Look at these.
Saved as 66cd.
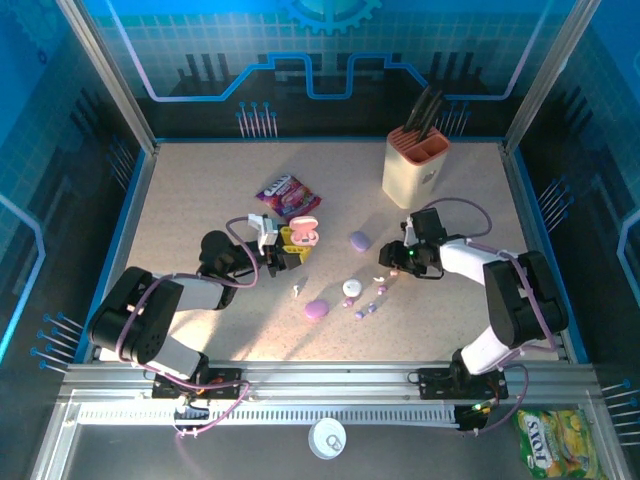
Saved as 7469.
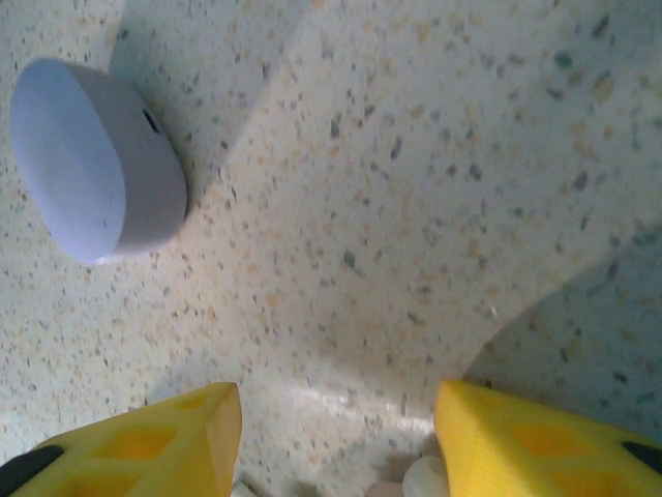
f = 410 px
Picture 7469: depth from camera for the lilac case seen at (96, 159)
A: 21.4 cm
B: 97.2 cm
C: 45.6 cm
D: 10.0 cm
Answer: D
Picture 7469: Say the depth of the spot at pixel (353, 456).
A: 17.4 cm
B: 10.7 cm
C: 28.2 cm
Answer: B
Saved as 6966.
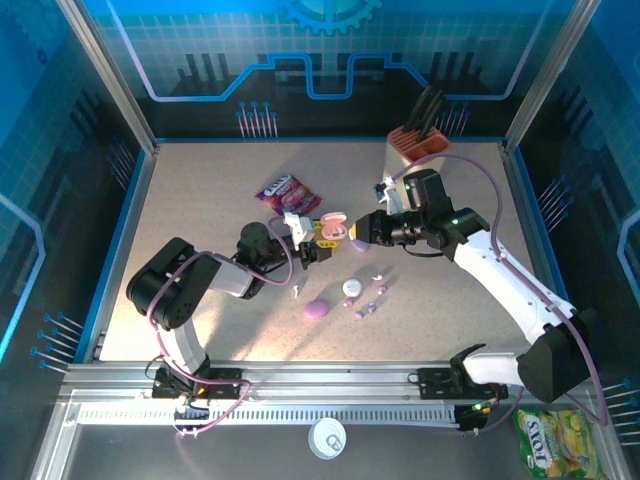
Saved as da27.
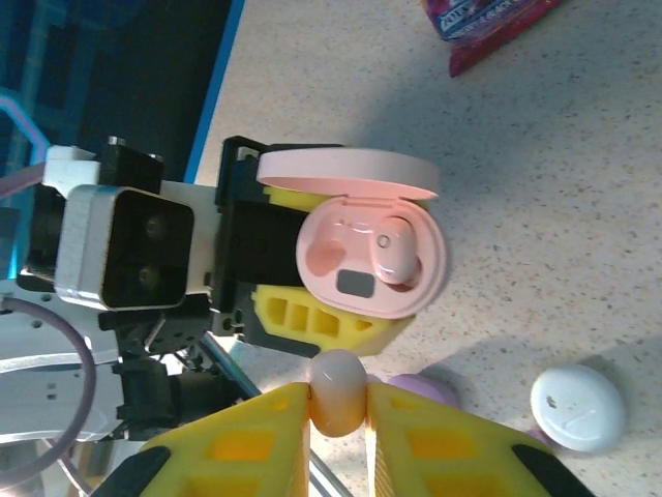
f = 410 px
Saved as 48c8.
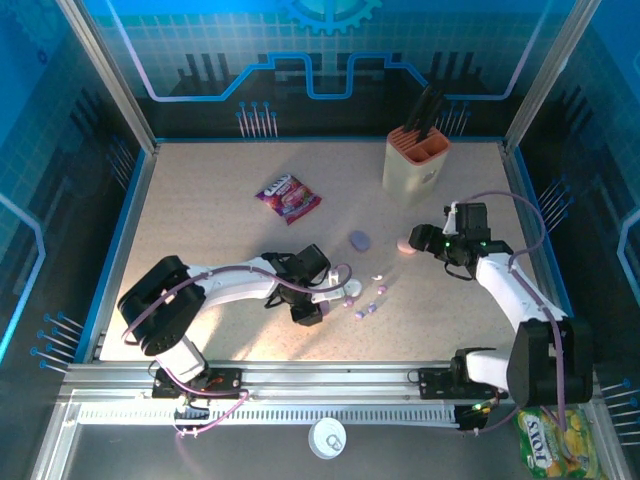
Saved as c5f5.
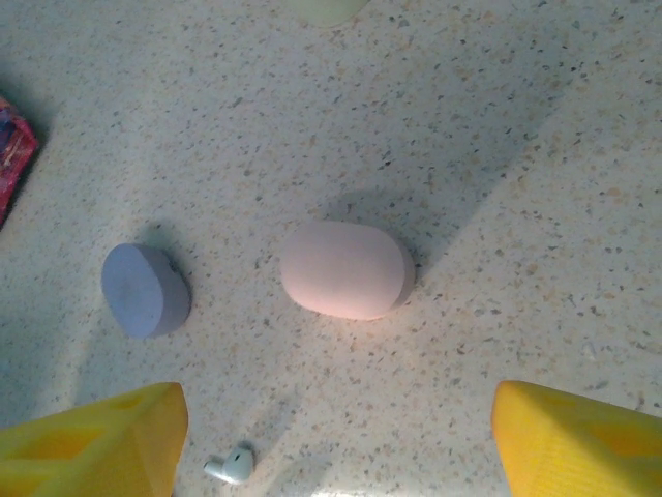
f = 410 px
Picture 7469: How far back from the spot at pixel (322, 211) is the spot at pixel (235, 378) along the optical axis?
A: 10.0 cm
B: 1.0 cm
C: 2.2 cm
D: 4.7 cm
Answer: C
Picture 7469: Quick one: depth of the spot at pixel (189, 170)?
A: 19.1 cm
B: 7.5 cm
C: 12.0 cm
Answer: C
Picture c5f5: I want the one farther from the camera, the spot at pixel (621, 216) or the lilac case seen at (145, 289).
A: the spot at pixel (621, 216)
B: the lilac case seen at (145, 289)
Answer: B
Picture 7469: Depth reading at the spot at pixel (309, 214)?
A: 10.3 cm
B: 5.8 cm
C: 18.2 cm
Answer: A
